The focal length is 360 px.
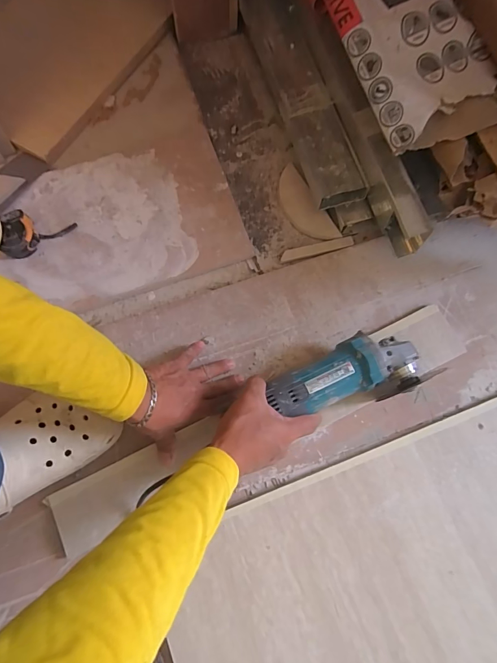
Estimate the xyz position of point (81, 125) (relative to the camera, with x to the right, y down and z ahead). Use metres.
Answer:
(-0.298, -0.369, 0.650)

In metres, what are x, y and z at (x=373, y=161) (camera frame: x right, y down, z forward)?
(0.180, -0.245, 0.525)

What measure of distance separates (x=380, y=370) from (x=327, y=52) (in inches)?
19.28

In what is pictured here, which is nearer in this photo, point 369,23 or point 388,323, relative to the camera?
point 369,23

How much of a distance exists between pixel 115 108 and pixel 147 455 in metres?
0.60

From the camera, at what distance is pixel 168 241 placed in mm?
576

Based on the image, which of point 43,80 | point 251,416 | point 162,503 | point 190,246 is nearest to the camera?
point 162,503

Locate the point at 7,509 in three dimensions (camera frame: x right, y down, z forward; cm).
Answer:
(-28.4, 20.9, 42.8)

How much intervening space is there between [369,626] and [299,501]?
15.7 centimetres

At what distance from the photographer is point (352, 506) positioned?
47.1cm

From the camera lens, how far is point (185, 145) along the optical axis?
62.6cm

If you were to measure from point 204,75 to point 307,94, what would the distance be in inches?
8.61

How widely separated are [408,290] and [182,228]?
36.6cm

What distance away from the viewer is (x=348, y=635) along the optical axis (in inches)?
16.91

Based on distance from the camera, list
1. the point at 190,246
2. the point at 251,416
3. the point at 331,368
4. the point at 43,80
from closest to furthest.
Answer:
1. the point at 251,416
2. the point at 331,368
3. the point at 190,246
4. the point at 43,80

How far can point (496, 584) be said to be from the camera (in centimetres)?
45.3

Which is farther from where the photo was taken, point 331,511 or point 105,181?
point 105,181

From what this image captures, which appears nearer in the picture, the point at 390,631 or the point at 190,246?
the point at 390,631

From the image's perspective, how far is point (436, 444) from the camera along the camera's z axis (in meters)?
0.49

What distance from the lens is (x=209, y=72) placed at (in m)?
0.68

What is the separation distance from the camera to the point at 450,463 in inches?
19.18

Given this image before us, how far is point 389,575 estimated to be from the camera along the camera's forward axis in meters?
0.45

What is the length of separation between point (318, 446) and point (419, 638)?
0.791 ft
